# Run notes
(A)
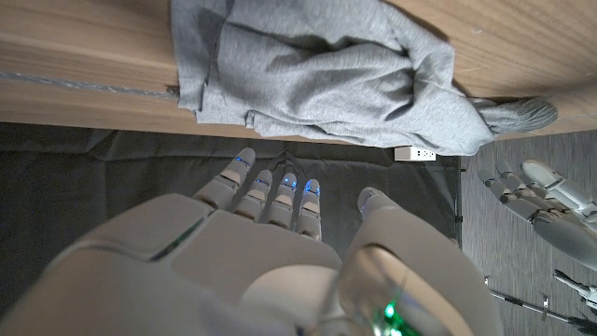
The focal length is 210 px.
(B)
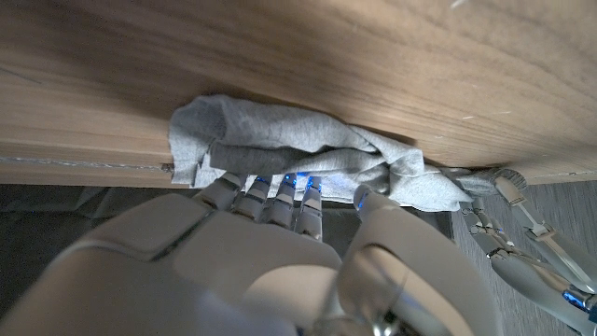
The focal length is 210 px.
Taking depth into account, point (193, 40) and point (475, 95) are twelve centimetres apart.
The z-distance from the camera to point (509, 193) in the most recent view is twenty-seven centimetres.
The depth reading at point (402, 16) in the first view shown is twelve centimetres.
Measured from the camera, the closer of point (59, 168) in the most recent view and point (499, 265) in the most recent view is point (59, 168) in the most recent view.
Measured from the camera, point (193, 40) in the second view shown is seven centimetres away.
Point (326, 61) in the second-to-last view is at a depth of thirteen centimetres.
